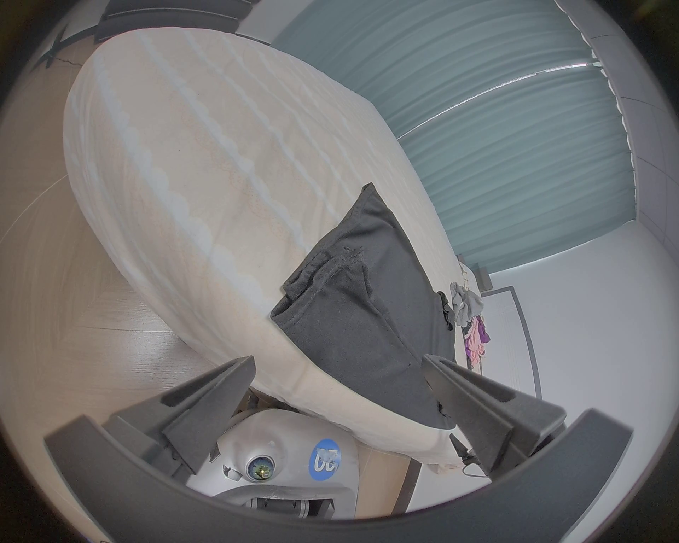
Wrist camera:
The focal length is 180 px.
pixel column 363, row 291/pixel column 285, row 198 farther from lens: Pixel column 363, row 291.
distant one of pixel column 401, row 266, pixel column 189, row 287: Pixel column 401, row 266.
pixel column 228, row 146 distance from lens: 140 millimetres.
